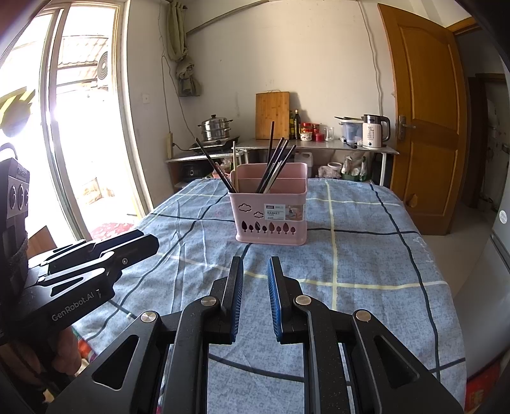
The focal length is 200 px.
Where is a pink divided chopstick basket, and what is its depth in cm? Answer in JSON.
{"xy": [271, 217], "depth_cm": 36.8}
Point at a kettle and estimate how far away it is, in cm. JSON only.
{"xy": [372, 128], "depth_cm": 101.5}
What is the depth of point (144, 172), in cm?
138.8
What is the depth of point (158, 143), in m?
1.460
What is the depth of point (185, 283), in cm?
30.9
